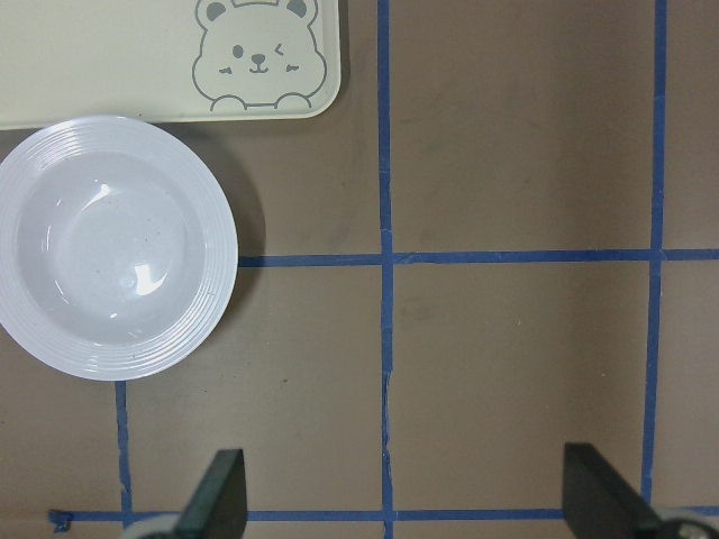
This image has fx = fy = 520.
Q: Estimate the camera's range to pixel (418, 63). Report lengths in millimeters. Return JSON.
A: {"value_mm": 451}
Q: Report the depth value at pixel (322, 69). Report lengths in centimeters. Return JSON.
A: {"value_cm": 45.1}
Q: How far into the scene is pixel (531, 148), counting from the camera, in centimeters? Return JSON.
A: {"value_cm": 45.6}
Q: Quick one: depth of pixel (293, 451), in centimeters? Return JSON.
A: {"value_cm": 48.5}
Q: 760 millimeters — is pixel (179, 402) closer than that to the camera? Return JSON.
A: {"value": true}
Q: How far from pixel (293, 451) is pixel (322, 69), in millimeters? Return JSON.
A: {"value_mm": 345}
